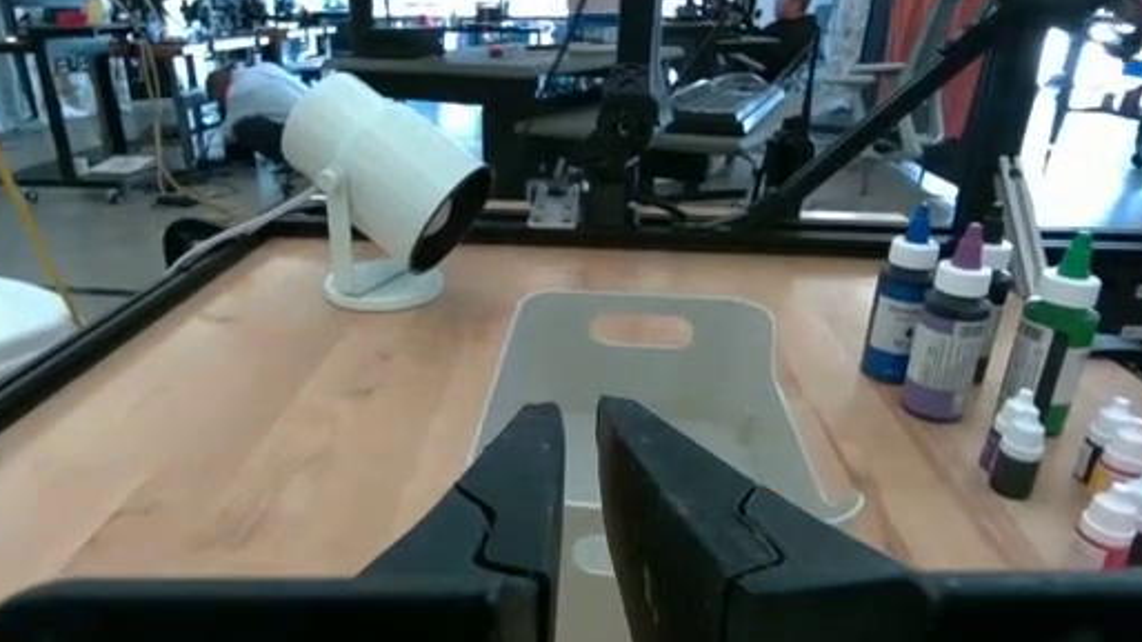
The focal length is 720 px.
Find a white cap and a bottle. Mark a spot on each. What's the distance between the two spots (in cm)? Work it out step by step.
White cap: at (912, 254), depth ≈ 45.4 cm
Bottle: at (947, 347), depth ≈ 41.8 cm
Gap in the image plane ≈ 5.6 cm
Depth gap = 45.4 - 41.8 = 3.6 cm
Distance = √(gap in the image plane² + depth gap²) = √(5.6² + 3.6²) = 6.7 cm
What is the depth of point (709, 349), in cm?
41.6
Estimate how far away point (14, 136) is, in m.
3.909
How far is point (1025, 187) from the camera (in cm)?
65.3
